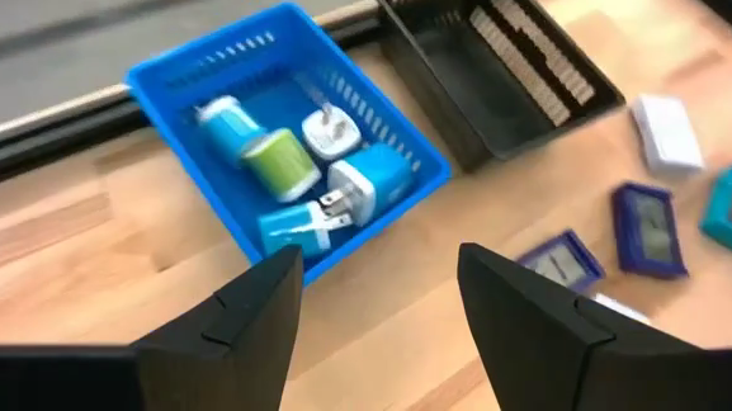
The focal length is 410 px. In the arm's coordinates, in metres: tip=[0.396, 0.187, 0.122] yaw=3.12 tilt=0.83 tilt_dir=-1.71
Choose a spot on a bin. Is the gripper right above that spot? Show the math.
Bin: pixel (279, 90)
Where the gripper would land: (335, 330)
Error right in the picture ≈ -0.042 m
Error up in the picture ≈ 0.160 m
Picture right, in the arm's axes = (cos(yaw), sin(yaw)) = (cos(3.12), sin(3.12)) = (-1.000, 0.022)
Picture up, in the arm's axes = (-sin(yaw), cos(yaw)) = (-0.022, -1.000)
Move = error right * picture right + error up * picture up = -0.042 * (-1.000, 0.022) + 0.160 * (-0.022, -1.000) = (0.038, -0.161) m
New position = tip + move = (0.396, 0.187) + (0.038, -0.161) = (0.434, 0.026) m
Length of the move = sqrt(0.038^2 + (-0.161)^2) = 0.165 m
Lined up (within 0.02 m)? 0.165 >= 0.02, so no
